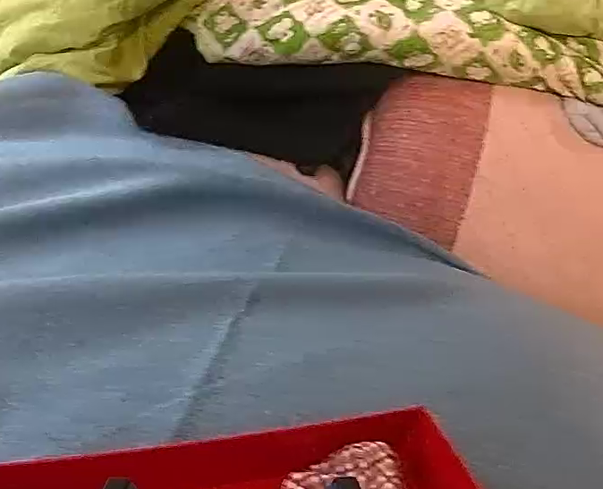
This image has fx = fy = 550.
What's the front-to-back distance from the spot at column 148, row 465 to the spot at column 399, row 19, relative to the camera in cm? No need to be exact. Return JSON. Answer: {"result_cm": 28}
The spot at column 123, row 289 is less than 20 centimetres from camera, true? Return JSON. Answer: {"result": false}
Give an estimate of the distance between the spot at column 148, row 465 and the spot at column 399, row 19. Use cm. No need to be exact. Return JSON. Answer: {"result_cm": 43}
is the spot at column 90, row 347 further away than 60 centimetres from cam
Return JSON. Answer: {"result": false}
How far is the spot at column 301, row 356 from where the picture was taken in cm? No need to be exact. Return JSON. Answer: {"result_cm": 32}
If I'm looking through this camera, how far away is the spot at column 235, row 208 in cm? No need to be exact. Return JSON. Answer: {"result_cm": 42}
